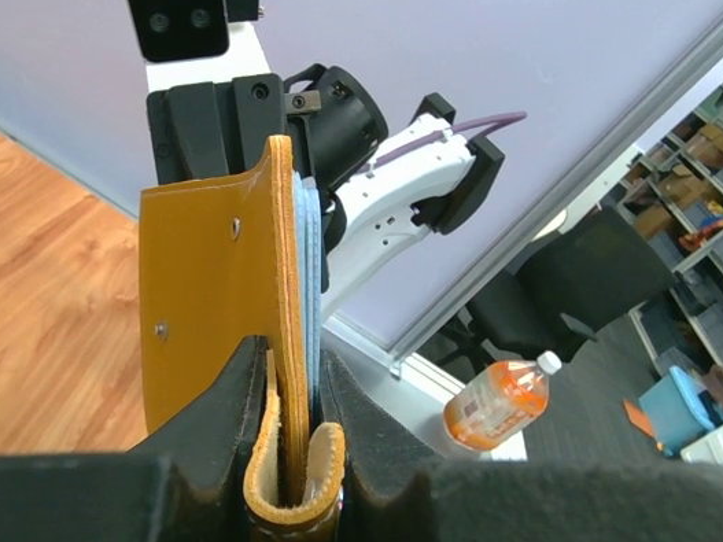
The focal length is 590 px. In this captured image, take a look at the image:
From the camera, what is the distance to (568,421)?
129.25 inches

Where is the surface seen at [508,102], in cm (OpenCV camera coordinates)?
(19.2, -22.4, 81.1)

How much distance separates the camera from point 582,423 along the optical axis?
3.379 m

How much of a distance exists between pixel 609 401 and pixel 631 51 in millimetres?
3464

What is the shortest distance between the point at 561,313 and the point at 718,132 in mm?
4360

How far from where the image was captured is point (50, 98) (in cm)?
85.5

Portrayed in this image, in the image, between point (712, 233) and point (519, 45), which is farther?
point (712, 233)

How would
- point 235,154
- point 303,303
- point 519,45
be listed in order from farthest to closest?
point 519,45 > point 235,154 > point 303,303

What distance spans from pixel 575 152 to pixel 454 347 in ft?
6.825

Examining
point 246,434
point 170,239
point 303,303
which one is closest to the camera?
point 246,434

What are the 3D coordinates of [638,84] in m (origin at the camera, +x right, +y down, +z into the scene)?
(0.348, -0.236, 0.788)

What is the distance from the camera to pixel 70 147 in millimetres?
893

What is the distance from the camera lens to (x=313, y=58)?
31.55 inches

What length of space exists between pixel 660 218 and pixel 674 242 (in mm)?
383

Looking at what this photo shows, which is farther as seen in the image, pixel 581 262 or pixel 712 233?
pixel 712 233

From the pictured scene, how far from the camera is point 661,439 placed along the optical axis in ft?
12.651

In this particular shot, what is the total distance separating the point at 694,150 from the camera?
19.377 ft

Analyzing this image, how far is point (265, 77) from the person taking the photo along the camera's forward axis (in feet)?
0.827

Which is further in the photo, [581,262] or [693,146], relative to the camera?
[693,146]

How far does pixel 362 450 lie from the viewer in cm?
7.9

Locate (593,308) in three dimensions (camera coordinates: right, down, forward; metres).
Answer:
(0.942, 0.153, 2.536)

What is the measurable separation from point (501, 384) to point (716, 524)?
2.986 feet

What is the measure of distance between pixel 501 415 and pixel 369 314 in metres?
0.259
